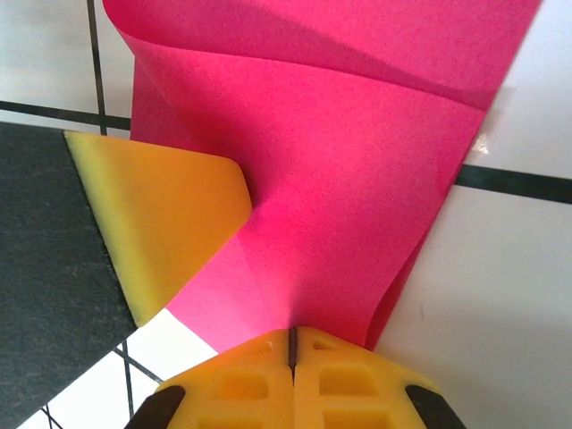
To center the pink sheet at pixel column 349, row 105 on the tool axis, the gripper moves 1 cm right and 6 cm up.
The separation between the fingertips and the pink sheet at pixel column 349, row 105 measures 6 cm.
